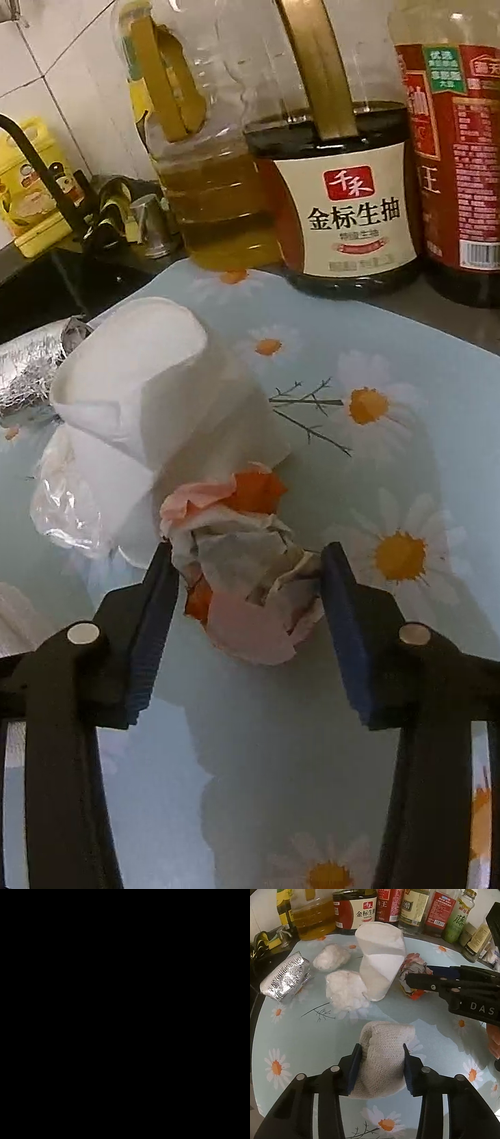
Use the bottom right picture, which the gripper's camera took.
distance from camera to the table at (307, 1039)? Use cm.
14.0 cm.
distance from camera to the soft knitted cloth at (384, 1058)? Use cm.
8.9 cm.
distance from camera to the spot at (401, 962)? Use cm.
11.8 cm.
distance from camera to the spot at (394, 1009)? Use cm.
16.2 cm.
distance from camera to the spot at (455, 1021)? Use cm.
15.8 cm.
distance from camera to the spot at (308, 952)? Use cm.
20.9 cm.
